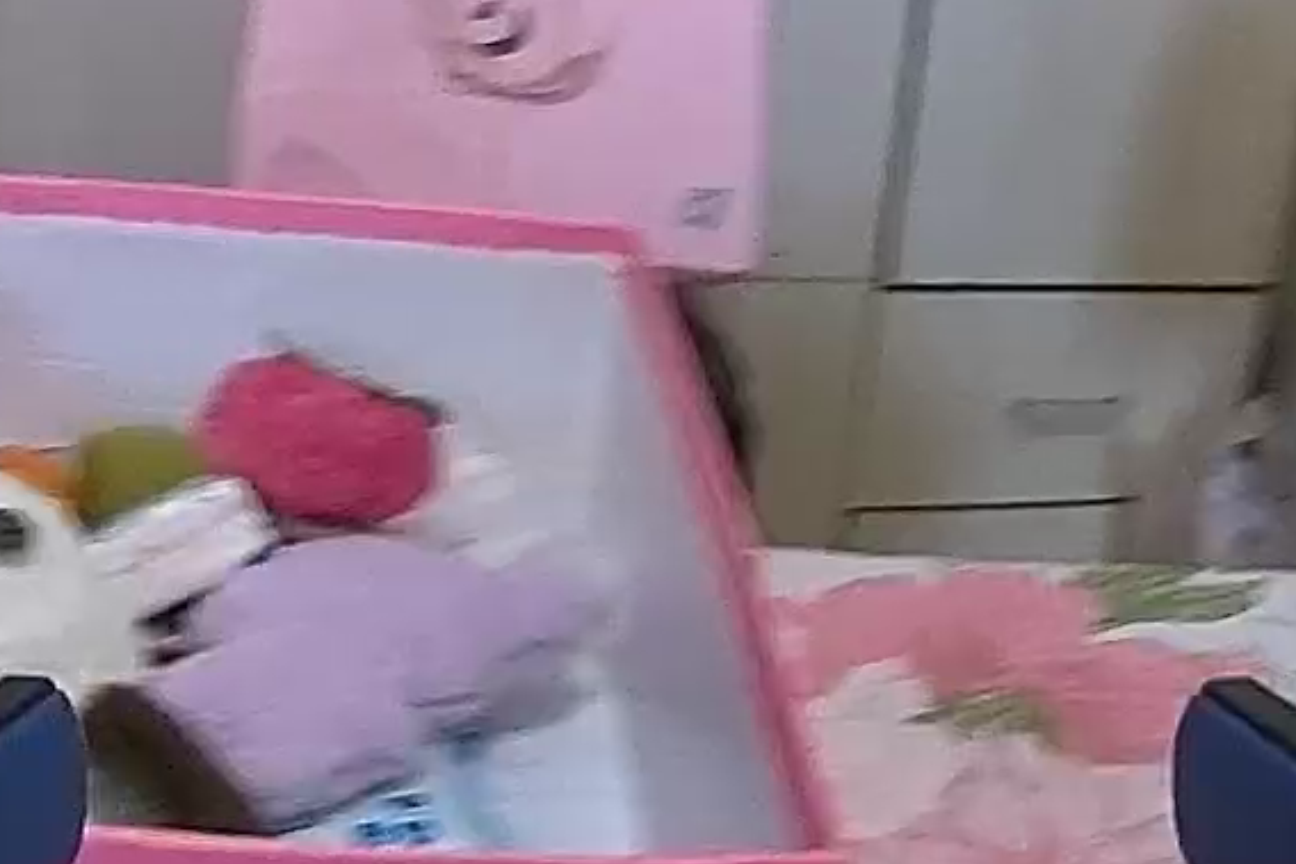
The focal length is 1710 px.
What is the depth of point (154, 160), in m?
1.117
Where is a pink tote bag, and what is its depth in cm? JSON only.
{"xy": [514, 55], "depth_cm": 101.4}
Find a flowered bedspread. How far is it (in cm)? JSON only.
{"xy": [1027, 785], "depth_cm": 43.4}
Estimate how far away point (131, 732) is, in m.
0.331
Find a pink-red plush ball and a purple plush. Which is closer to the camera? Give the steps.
Pink-red plush ball: at (309, 443), depth ≈ 42.4 cm
Purple plush: at (389, 659), depth ≈ 37.3 cm
Compare the depths: 37.3 < 42.4
Closer to the camera: purple plush
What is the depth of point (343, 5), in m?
1.003
